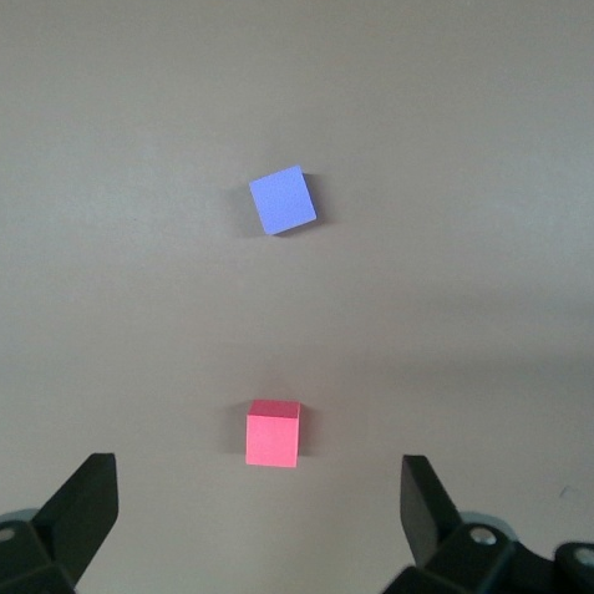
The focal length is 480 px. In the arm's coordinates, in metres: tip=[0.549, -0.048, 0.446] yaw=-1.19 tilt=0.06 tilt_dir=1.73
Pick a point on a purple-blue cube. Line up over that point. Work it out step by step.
Purple-blue cube: at (280, 194)
Spot straight below the gripper: (301, 322)
Offset right in the image ~ -0.018 m
Offset up in the image ~ 0.152 m
Image right, in the arm's axes = (cos(yaw), sin(yaw)) = (cos(-1.19), sin(-1.19)) = (0.372, -0.928)
Image up, in the arm's axes = (-sin(yaw), cos(yaw)) = (0.928, 0.372)
Move = offset right * image right + offset up * image up = -0.018 * (0.372, -0.928) + 0.152 * (0.928, 0.372) = (0.134, 0.073) m
New position = tip + move = (0.549, -0.048) + (0.134, 0.073) = (0.683, 0.025) m
Length of the move = sqrt(0.134**2 + 0.073**2) = 0.153 m
Lined up to begin with (within 0.02 m)? 0.153 >= 0.02, so no
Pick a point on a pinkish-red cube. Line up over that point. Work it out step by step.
Pinkish-red cube: at (273, 420)
Spot straight below the gripper: (301, 322)
Offset right in the image ~ -0.034 m
Offset up in the image ~ -0.109 m
Image right, in the arm's axes = (cos(yaw), sin(yaw)) = (cos(-1.19), sin(-1.19)) = (0.372, -0.928)
Image up, in the arm's axes = (-sin(yaw), cos(yaw)) = (0.928, 0.372)
Move = offset right * image right + offset up * image up = -0.034 * (0.372, -0.928) + (-0.109) * (0.928, 0.372) = (-0.114, -0.009) m
New position = tip + move = (0.549, -0.048) + (-0.114, -0.009) = (0.435, -0.057) m
Length of the move = sqrt((-0.114)**2 + (-0.009)**2) = 0.114 m
Lined up to begin with (within 0.02 m)? 0.114 >= 0.02, so no
